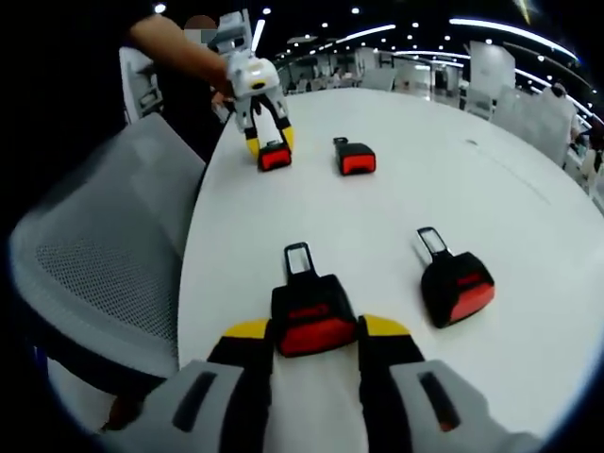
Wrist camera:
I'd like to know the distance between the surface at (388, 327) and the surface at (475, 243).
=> 14.6cm
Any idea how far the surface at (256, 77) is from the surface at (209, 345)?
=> 34.2cm
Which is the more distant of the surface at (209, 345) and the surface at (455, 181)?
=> the surface at (455, 181)
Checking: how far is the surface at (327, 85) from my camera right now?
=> 462.3cm
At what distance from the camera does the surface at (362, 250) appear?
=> 17.0cm
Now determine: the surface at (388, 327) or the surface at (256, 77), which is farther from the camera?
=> the surface at (256, 77)
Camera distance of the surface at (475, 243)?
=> 14.9cm
